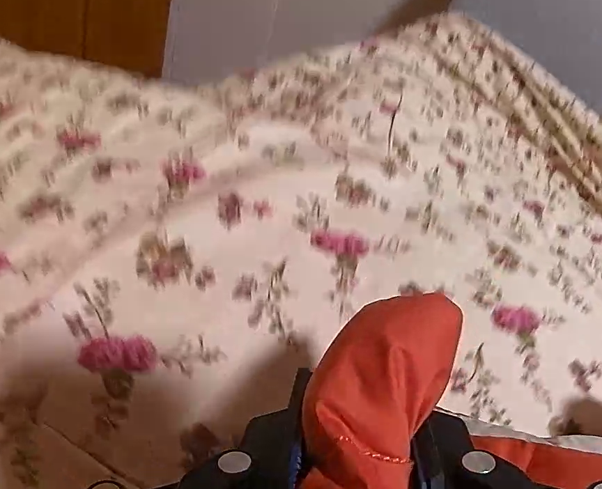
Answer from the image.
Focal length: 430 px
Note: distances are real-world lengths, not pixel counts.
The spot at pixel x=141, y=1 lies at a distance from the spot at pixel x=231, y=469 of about 156.2 centimetres.
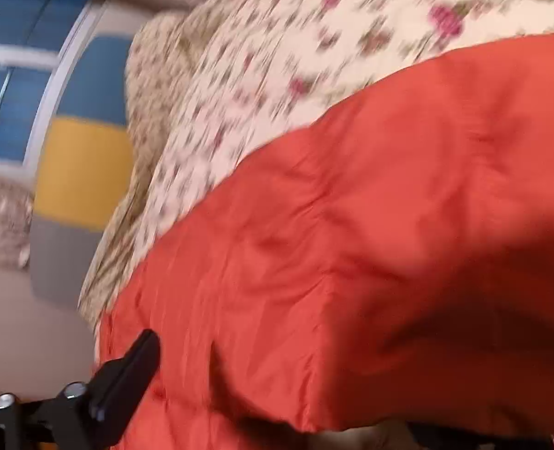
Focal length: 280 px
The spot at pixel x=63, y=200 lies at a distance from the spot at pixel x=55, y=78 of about 69.3 centimetres.
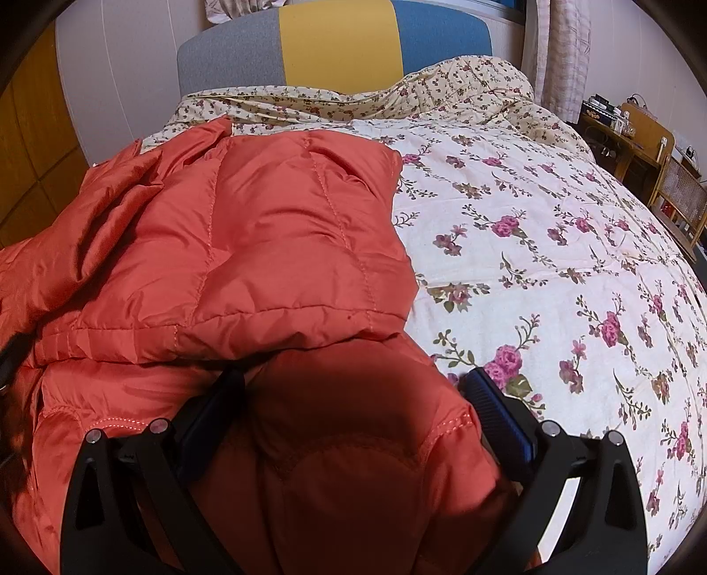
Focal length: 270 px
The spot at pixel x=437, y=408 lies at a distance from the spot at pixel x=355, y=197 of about 11.5 centimetres.
